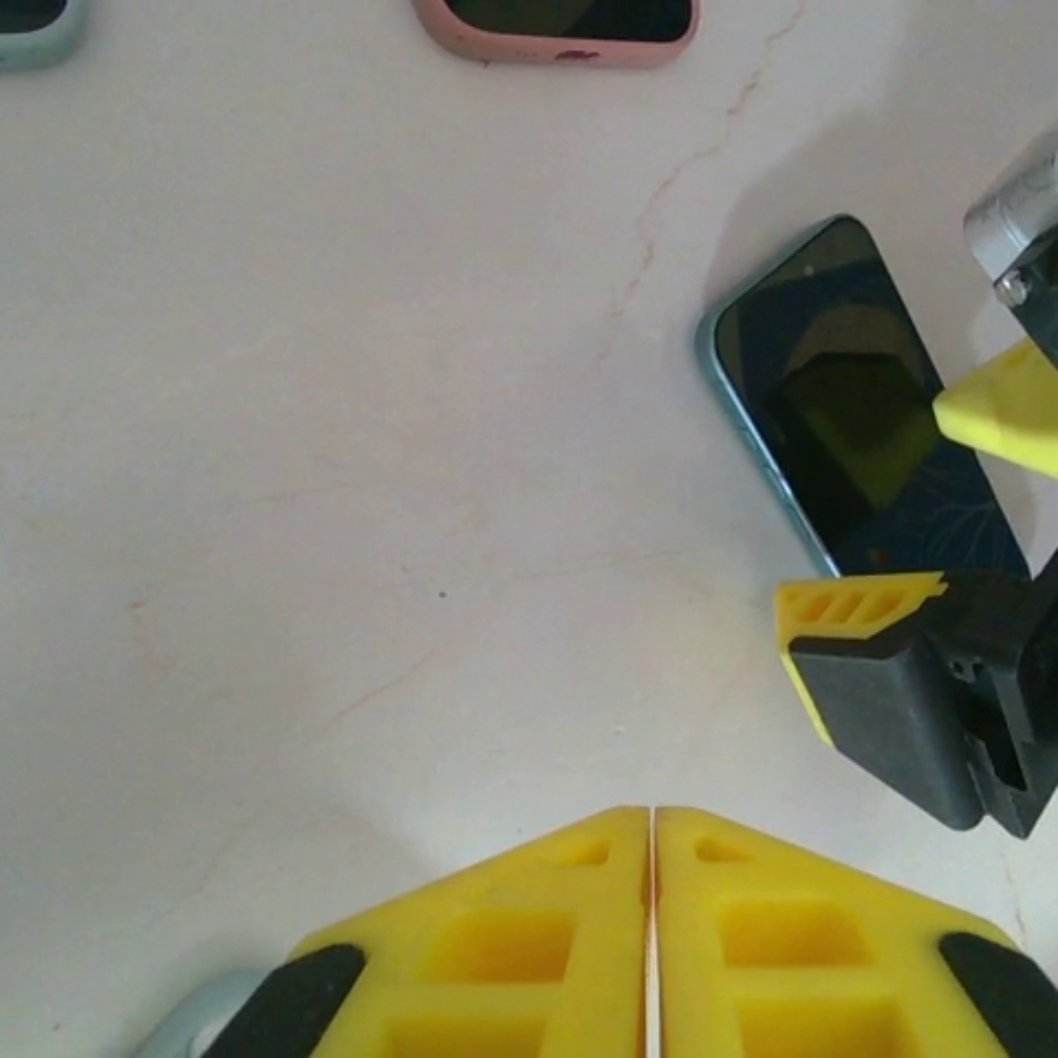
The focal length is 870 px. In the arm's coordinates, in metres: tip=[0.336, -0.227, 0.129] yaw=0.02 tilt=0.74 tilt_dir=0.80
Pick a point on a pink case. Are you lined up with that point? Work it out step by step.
Pink case: pixel (477, 45)
Spot straight below the gripper: (375, 711)
Gap right in the picture ~ 0.020 m
Gap up in the picture ~ 0.151 m
Picture right, in the arm's axes = (cos(yaw), sin(yaw)) = (cos(0.02), sin(0.02)) = (1.000, 0.020)
Picture up, in the arm's axes = (-sin(yaw), cos(yaw)) = (-0.020, 1.000)
Move = gap right * picture right + gap up * picture up = 0.020 * (1.000, 0.020) + 0.151 * (-0.020, 1.000) = (0.017, 0.151) m
Goal = tip + move = (0.336, -0.227) + (0.017, 0.151) = (0.353, -0.076) m
Distance to move = sqrt(0.017**2 + 0.151**2) = 0.152 m
Lined up (within 0.02 m)? 0.152 >= 0.02, so no
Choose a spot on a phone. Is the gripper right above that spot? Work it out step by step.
Phone: pixel (821, 369)
Spot straight below the gripper: (375, 711)
Gap right in the picture ~ 0.121 m
Gap up in the picture ~ 0.086 m
Picture right, in the arm's axes = (cos(yaw), sin(yaw)) = (cos(0.02), sin(0.02)) = (1.000, 0.020)
Picture up, in the arm's axes = (-sin(yaw), cos(yaw)) = (-0.020, 1.000)
Move = gap right * picture right + gap up * picture up = 0.121 * (1.000, 0.020) + 0.086 * (-0.020, 1.000) = (0.119, 0.088) m
Goal = tip + move = (0.336, -0.227) + (0.119, 0.088) = (0.455, -0.139) m
Distance to move = sqrt(0.119**2 + 0.088**2) = 0.148 m
Lined up (within 0.02 m)? 0.148 >= 0.02, so no
